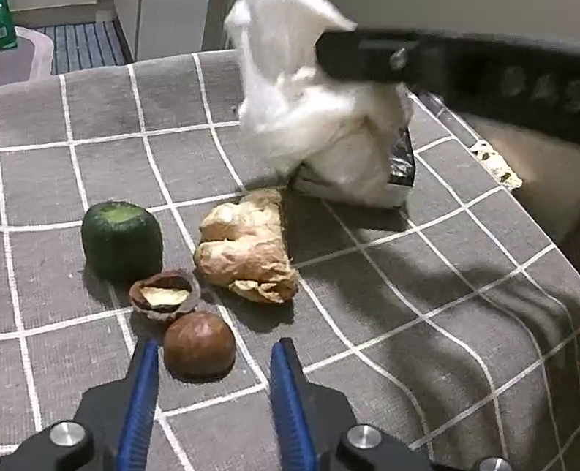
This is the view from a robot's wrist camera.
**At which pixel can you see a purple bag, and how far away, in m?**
purple bag not found

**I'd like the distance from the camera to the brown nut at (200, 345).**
roughly 0.120 metres

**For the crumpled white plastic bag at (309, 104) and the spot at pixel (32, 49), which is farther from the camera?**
the spot at pixel (32, 49)

